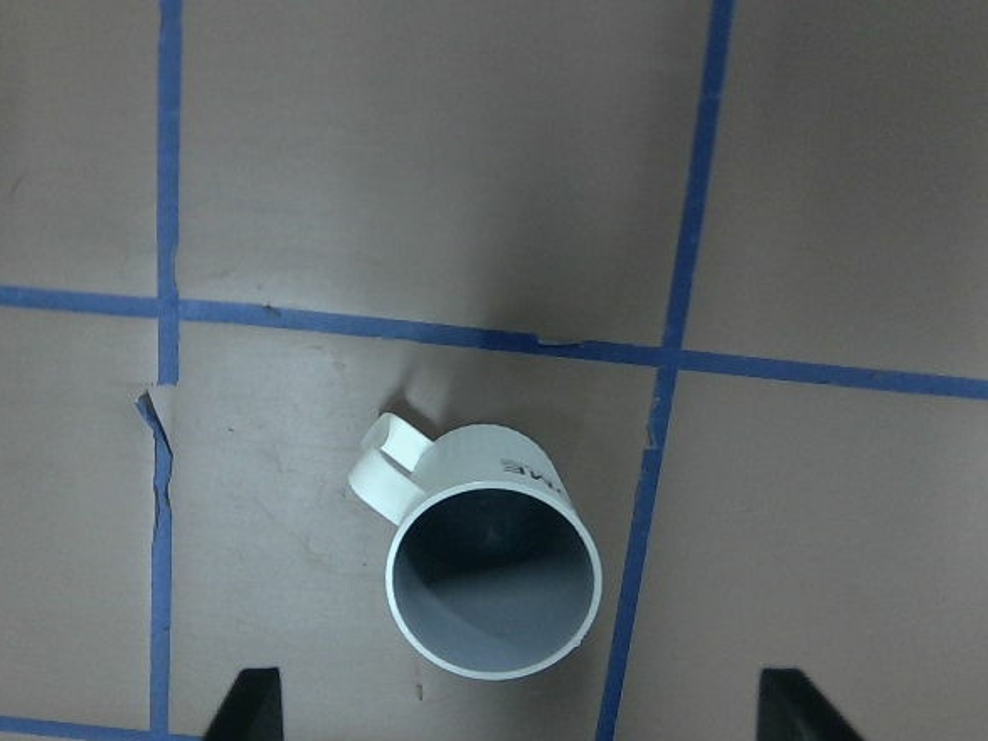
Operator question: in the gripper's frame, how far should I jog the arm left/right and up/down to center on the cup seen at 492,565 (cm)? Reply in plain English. Move the gripper 0.5cm right and 4.8cm down.
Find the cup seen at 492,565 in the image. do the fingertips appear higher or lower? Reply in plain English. In the image, the fingertips appear lower than the cup seen at 492,565.
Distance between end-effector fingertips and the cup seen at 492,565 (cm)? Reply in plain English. Close to 23.2cm.
